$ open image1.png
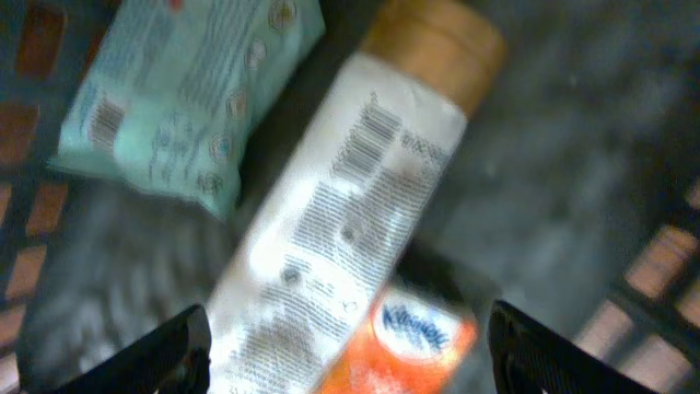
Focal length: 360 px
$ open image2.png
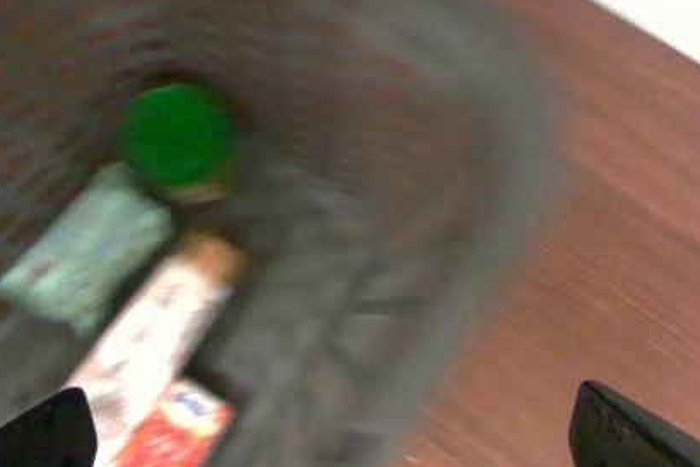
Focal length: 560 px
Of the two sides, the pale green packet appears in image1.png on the left.
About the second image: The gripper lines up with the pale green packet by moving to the left.
